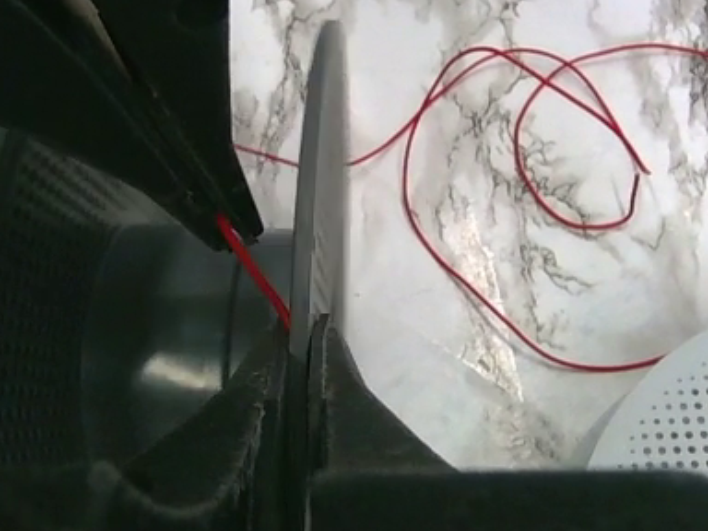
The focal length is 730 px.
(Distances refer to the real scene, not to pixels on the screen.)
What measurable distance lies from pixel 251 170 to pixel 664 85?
212 millimetres

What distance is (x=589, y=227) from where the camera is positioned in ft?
1.108

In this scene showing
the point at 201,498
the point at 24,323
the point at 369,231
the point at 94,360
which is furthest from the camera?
the point at 369,231

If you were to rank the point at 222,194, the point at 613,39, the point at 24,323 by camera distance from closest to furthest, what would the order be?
the point at 222,194 < the point at 24,323 < the point at 613,39

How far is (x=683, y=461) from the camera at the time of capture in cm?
23.3

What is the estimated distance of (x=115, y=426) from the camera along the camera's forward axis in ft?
0.625

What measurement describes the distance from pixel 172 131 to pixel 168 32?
0.078 feet

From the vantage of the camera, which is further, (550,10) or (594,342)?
(550,10)

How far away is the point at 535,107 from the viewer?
366 mm

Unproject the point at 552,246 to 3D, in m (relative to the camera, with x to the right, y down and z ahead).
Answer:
(0.091, -0.009, 0.337)

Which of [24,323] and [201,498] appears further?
[24,323]

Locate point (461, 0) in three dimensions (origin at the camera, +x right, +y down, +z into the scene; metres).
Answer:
(0.059, -0.146, 0.397)

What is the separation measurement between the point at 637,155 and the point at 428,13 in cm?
13.6

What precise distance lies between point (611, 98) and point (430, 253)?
124 millimetres

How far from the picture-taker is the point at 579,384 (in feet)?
1.020

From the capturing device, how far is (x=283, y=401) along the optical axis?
4.34 inches

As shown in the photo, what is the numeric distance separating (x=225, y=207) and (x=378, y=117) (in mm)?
242

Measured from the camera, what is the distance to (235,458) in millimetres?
83

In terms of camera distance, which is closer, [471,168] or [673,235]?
[673,235]

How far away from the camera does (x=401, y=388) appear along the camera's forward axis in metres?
0.318

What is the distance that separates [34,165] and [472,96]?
25.0 cm

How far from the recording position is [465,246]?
341mm

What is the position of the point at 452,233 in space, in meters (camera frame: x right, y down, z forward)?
(0.046, -0.015, 0.344)
